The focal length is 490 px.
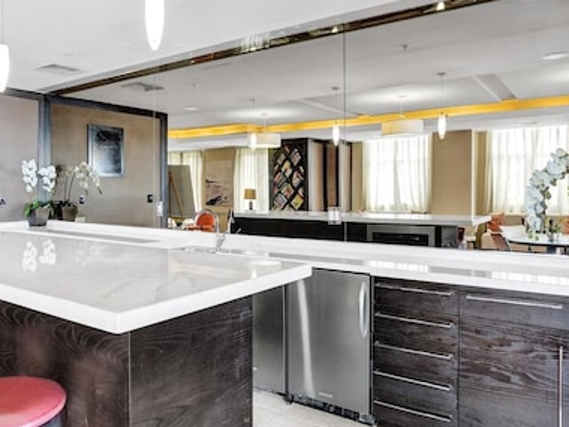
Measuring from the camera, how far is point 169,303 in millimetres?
1320

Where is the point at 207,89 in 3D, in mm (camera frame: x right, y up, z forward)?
(-677, 1086, 4234)

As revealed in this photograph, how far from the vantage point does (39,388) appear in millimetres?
1418

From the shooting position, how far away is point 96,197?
520cm

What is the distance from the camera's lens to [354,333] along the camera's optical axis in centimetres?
281

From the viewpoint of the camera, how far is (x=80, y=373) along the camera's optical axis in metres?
1.54

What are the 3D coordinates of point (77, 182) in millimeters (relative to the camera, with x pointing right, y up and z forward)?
(-2291, 346, 5261)

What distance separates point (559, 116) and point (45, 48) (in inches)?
142

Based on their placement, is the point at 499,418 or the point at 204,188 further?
the point at 204,188

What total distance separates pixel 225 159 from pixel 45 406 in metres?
2.77

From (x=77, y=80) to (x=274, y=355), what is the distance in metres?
3.68

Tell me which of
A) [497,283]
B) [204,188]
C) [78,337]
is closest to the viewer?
[78,337]

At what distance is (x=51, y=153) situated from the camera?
5471 millimetres

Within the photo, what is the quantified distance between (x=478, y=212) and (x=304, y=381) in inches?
54.8

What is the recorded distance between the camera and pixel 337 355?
2871 millimetres

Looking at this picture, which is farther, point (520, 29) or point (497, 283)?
point (520, 29)

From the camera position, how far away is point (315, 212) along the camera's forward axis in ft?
11.3

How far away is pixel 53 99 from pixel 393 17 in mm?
4090

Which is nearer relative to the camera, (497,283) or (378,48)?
(497,283)

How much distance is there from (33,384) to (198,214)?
2.67 m

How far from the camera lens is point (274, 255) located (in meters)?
3.36

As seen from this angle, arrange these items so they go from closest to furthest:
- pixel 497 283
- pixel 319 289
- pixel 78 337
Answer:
pixel 78 337
pixel 497 283
pixel 319 289

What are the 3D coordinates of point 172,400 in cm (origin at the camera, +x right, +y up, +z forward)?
(-35, -58, 154)
